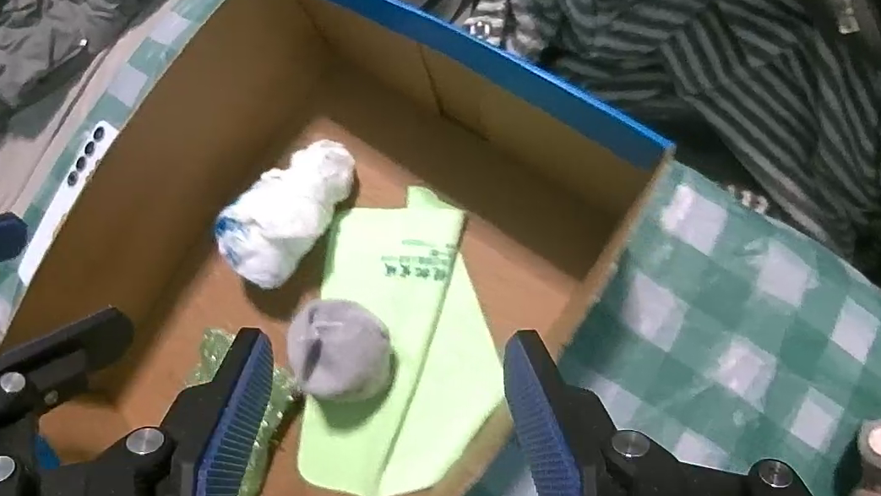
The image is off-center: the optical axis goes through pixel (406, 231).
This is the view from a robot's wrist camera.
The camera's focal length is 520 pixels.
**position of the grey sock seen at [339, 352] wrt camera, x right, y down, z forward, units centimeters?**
(-2.3, 7.1, 25.4)

